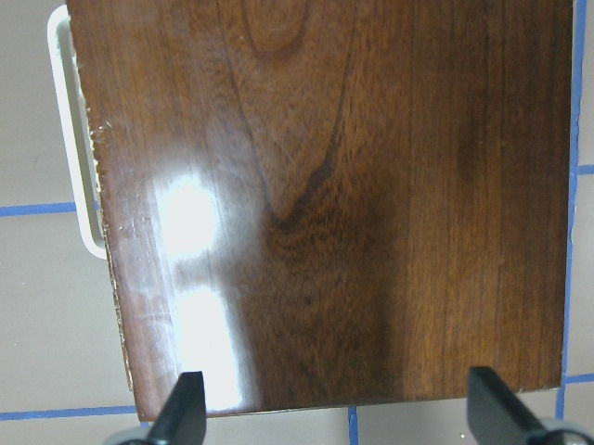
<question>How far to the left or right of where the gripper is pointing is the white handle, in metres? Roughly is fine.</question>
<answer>left by 0.16</answer>
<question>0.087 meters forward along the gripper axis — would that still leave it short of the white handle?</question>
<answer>Yes.</answer>
